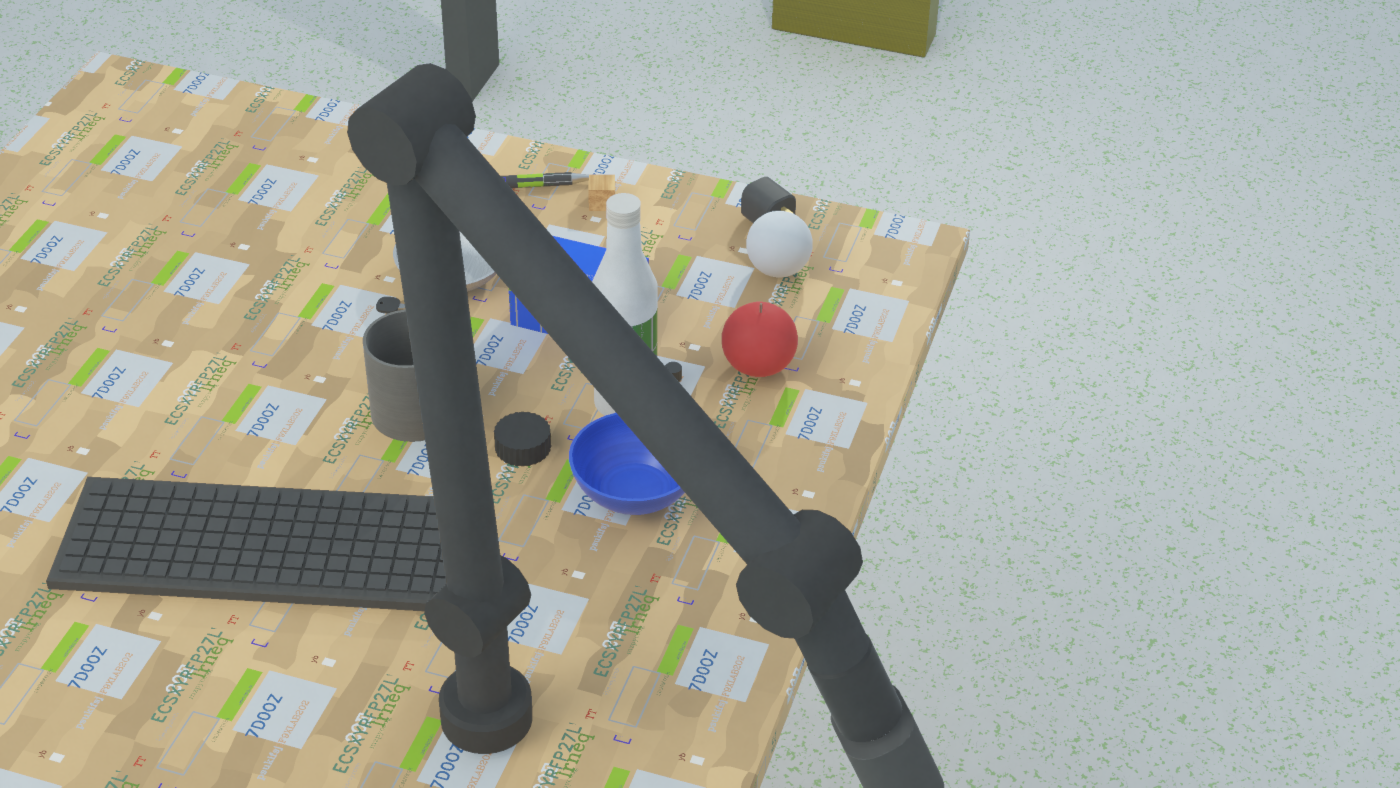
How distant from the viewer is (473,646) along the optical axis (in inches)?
66.86

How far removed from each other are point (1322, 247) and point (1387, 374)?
29.2 cm

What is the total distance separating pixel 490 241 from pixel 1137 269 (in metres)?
2.046

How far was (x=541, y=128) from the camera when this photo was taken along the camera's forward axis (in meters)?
3.553

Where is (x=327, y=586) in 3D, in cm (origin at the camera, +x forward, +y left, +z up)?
(190.0, 31.8, -16.4)

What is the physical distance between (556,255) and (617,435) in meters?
0.633

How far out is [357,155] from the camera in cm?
143.9

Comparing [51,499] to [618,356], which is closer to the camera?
[618,356]

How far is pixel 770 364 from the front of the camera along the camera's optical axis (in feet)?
6.889

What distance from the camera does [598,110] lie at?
359.3 cm

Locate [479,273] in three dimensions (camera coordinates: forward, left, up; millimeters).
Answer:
(2242, 222, 121)

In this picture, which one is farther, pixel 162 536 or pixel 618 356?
pixel 162 536

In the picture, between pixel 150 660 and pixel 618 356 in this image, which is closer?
pixel 618 356

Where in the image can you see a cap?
(522, 438)

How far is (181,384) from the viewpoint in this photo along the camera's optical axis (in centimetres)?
211.6

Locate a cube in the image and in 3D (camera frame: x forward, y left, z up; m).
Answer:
[600, 190], at (2.312, 0.103, 0.211)

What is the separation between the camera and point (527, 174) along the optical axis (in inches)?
92.66

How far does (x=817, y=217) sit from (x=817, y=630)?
978 millimetres

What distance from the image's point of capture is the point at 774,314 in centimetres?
210.3
